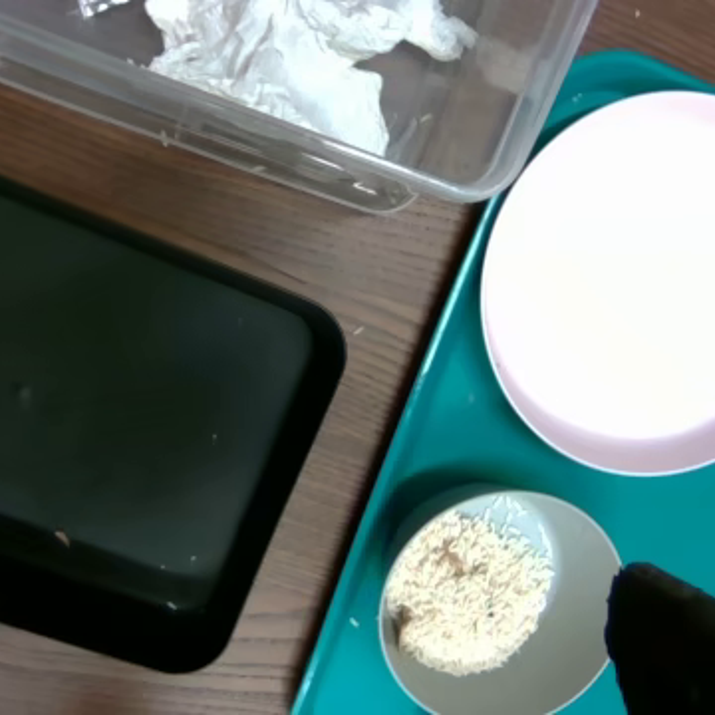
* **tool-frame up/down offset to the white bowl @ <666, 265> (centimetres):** down 3
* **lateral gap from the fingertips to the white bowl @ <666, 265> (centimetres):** right 19
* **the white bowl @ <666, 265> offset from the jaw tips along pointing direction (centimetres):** 25
